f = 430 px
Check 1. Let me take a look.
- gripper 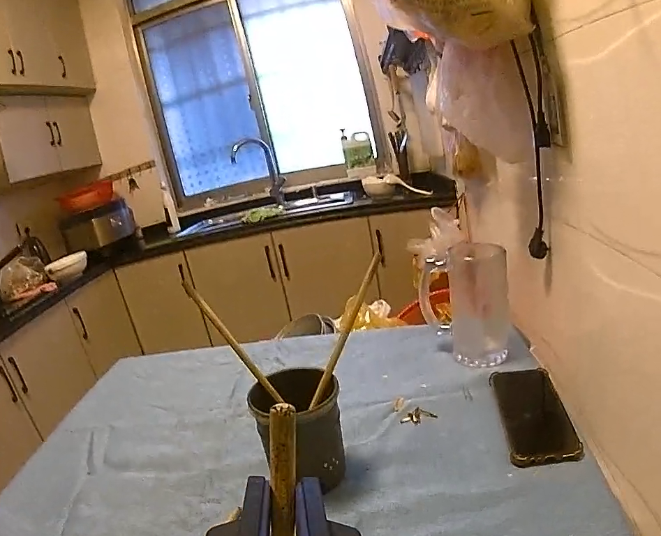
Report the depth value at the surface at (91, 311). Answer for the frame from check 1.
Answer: ~1.49 meters
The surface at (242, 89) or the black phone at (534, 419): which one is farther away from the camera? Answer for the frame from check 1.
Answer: the surface at (242, 89)
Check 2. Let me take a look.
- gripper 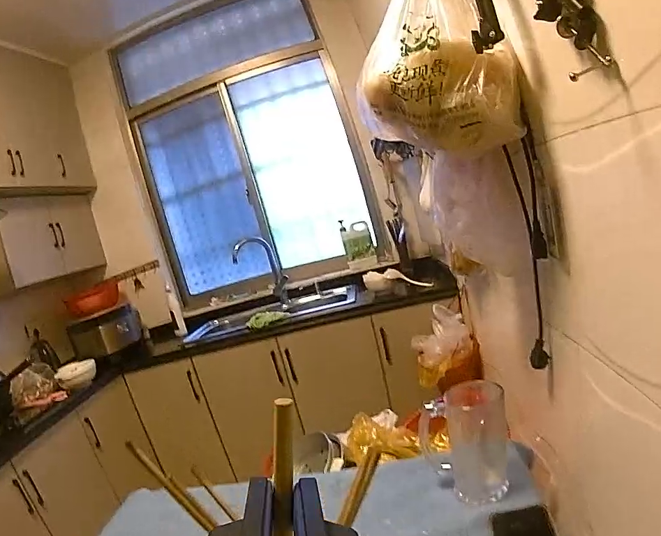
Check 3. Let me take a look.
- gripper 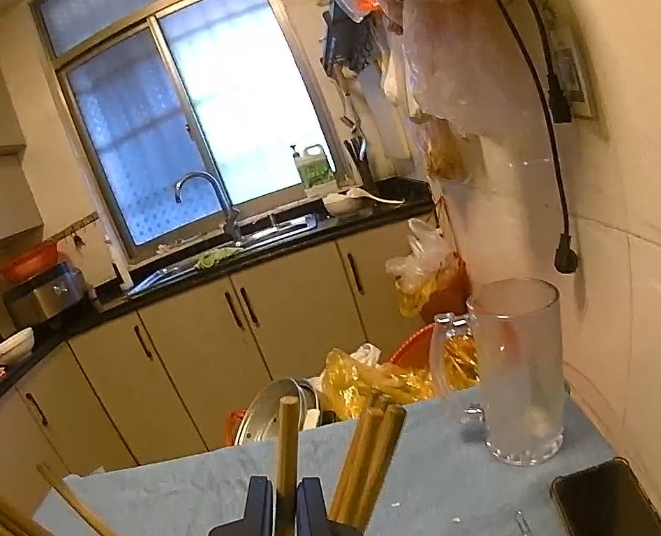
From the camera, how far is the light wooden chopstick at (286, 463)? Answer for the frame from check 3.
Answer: ~0.11 meters
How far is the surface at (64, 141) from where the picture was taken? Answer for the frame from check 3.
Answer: ~1.77 meters
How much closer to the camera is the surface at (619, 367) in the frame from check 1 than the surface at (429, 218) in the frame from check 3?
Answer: 0.86 meters
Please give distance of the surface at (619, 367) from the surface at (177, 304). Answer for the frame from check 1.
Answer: ~1.62 meters
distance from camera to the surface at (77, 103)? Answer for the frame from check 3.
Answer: ~1.84 meters
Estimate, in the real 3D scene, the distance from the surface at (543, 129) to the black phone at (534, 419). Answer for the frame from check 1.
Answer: ~0.46 meters
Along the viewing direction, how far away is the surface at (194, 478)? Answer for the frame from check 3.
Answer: ~0.44 meters
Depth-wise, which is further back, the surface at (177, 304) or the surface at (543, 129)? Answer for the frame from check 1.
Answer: the surface at (177, 304)
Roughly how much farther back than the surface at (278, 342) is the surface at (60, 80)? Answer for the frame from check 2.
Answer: ~0.36 meters
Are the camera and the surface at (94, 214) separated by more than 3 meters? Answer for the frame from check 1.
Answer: no
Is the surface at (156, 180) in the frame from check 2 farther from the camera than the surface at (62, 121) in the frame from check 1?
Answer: yes
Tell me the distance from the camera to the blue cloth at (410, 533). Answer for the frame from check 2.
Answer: ~0.46 meters
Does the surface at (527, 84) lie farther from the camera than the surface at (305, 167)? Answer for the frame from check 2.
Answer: no
